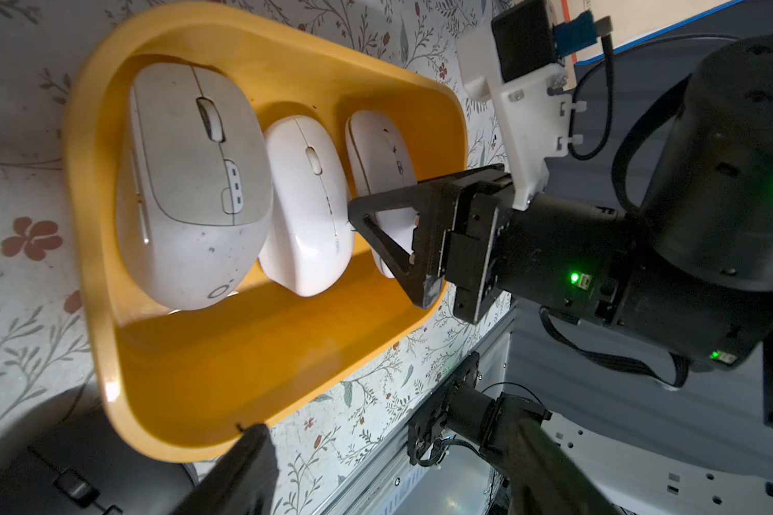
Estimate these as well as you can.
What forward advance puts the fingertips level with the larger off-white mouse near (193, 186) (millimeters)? 67 mm along the approach axis.
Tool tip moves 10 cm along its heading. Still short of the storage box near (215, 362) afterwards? Nope.
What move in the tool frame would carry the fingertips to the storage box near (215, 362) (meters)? The gripper should go 0.088 m left, 0.043 m down and 0.070 m forward.
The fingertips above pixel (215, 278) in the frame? Nope.
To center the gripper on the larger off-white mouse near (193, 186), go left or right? For the larger off-white mouse near (193, 186), it's left.
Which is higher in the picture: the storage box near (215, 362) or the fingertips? The storage box near (215, 362) is higher in the picture.
